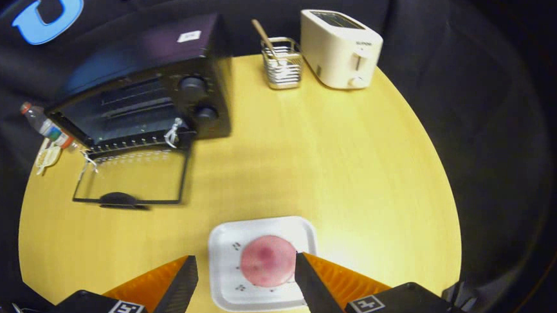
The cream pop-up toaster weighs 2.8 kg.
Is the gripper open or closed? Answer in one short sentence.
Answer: The gripper is open.
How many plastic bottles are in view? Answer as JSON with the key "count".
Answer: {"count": 1}
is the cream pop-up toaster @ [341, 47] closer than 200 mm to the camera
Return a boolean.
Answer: False
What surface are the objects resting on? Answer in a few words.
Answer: A round yellow table
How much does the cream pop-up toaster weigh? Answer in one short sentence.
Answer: The cream pop-up toaster weighs 2.8 kg.
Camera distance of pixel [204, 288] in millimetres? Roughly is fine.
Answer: 228
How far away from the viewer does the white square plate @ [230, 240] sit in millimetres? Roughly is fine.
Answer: 274
